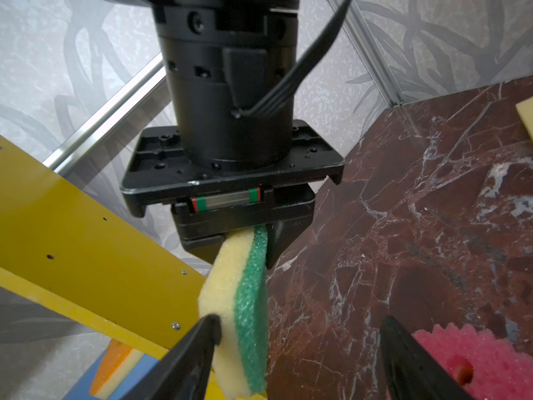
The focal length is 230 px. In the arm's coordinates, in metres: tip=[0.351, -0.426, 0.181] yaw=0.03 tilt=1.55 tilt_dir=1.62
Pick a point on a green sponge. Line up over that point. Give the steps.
Green sponge: pixel (232, 296)
Spot straight below the gripper: below the image
Offset right in the image ~ -0.010 m
Offset up in the image ~ 0.004 m
Image right, in the arm's axes = (cos(yaw), sin(yaw)) = (cos(0.03), sin(0.03)) = (1.000, 0.030)
Image up, in the arm's axes = (-sin(yaw), cos(yaw)) = (-0.030, 1.000)
Move = offset right * image right + offset up * image up = -0.010 * (1.000, 0.030) + 0.004 * (-0.030, 1.000) = (-0.010, 0.004) m
Target = tip + move = (0.351, -0.426) + (-0.010, 0.004) = (0.341, -0.422) m
Distance to move = sqrt((-0.010)**2 + 0.004**2) = 0.011 m
Lined up already (within 0.02 m)? 0.011 < 0.02, so yes
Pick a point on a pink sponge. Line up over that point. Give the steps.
Pink sponge: pixel (498, 374)
Spot straight below the gripper: below the image
Offset right in the image ~ 0.054 m
Offset up in the image ~ 0.014 m
Image right, in the arm's axes = (cos(yaw), sin(yaw)) = (cos(0.03), sin(0.03)) = (1.000, 0.030)
Image up, in the arm's axes = (-sin(yaw), cos(yaw)) = (-0.030, 1.000)
Move = offset right * image right + offset up * image up = 0.054 * (1.000, 0.030) + 0.014 * (-0.030, 1.000) = (0.054, 0.016) m
Target = tip + move = (0.351, -0.426) + (0.054, 0.016) = (0.405, -0.410) m
Distance to move = sqrt(0.054**2 + 0.016**2) = 0.056 m
Lined up already (within 0.02 m)? 0.056 >= 0.02, so no
